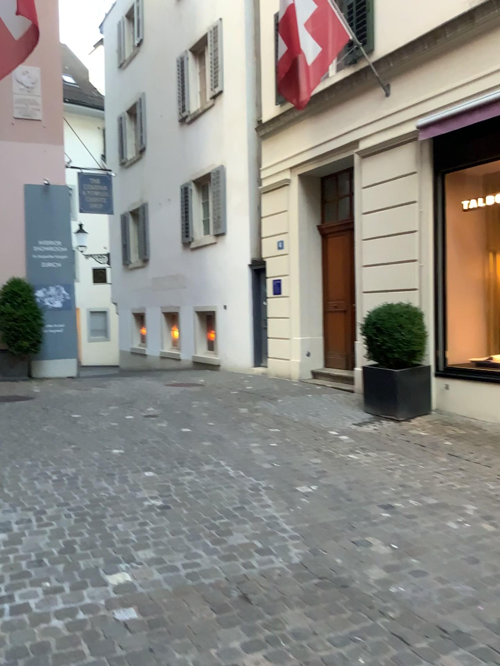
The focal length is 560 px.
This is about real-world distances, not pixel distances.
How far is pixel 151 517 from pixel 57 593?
957 millimetres

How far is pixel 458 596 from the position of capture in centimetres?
263

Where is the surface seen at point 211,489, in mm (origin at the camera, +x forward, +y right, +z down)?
(3980, -272, 1172)

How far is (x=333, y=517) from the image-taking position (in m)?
3.55

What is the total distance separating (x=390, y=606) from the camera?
2.50 m

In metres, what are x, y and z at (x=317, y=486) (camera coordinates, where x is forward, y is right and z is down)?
(4.16, 0.51, 1.20)

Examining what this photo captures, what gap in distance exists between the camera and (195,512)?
11.6 feet

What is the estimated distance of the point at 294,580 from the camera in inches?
106

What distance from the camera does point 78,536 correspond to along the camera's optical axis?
10.1ft

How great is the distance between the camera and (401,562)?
295cm

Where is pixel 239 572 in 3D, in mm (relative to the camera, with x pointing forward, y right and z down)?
(2760, -46, 1227)

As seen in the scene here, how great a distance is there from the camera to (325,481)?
14.1ft

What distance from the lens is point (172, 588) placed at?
2578mm

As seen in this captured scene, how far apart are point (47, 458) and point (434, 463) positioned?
3.35m
